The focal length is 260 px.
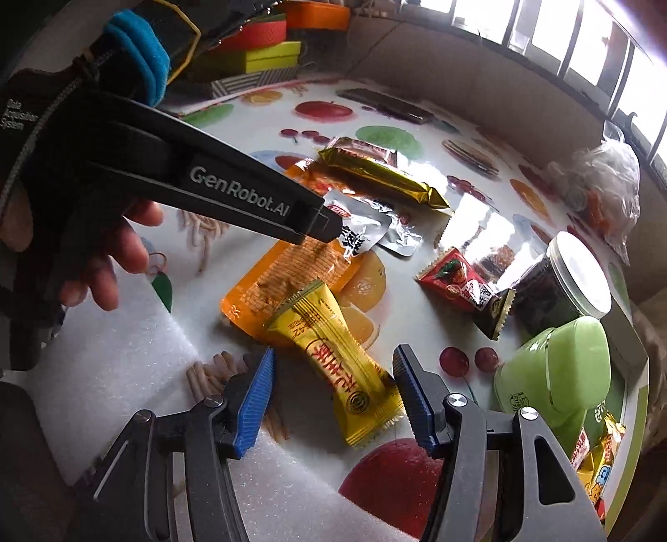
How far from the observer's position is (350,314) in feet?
0.470

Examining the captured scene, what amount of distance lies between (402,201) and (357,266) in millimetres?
80

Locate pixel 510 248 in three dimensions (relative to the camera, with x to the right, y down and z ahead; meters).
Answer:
(0.164, -0.033, 0.195)

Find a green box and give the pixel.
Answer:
(638, 438)

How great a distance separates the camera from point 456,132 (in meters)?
0.345

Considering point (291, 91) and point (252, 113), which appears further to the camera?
point (291, 91)

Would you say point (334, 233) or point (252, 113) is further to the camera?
point (252, 113)

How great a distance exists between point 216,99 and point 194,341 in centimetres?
44.8

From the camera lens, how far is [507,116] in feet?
1.215

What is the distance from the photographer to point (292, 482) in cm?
8.8

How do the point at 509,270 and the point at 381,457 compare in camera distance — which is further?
the point at 509,270

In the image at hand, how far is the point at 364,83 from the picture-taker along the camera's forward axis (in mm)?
452

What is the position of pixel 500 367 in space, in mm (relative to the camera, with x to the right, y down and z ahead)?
(104, 52, 129)

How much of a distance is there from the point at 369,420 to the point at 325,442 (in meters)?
0.024

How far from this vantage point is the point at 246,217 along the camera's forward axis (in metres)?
0.066

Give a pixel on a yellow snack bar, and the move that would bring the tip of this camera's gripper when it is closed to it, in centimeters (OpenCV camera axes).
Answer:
(334,367), offset (0.0, 0.0, -2.0)

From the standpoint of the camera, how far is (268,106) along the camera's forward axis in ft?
1.011

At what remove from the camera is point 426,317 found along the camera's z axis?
0.147 meters

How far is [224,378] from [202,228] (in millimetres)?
110
